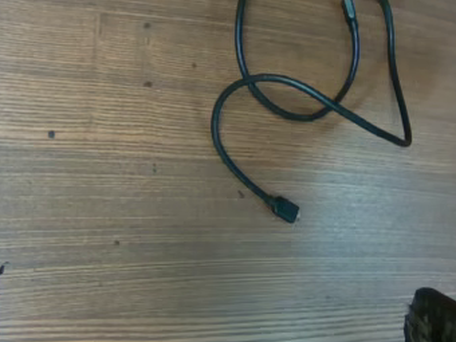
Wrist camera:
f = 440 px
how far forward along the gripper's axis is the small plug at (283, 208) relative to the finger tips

231 mm more.

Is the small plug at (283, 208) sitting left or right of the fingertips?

From what I can see, right.

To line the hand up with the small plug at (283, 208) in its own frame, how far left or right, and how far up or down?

You'd move 64 mm to the right and 129 mm down.

